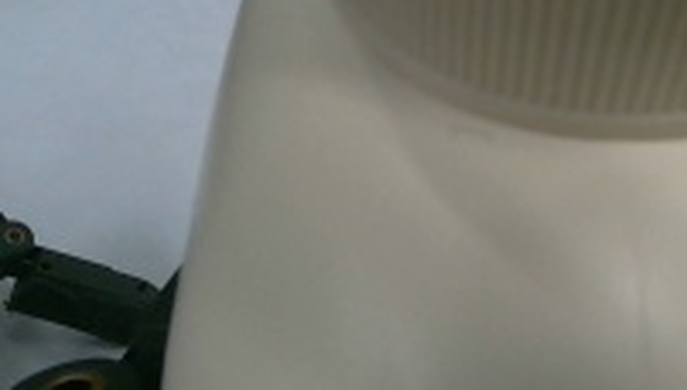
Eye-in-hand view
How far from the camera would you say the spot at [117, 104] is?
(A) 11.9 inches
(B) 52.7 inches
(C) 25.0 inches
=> A
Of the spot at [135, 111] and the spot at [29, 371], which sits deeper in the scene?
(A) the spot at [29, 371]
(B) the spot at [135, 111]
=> B
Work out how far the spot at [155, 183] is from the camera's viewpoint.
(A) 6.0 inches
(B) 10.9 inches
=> B
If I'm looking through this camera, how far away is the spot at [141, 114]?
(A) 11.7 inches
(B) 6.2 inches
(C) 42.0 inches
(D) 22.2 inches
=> A
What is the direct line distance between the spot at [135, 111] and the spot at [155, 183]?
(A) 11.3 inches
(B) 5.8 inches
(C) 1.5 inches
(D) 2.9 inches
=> C
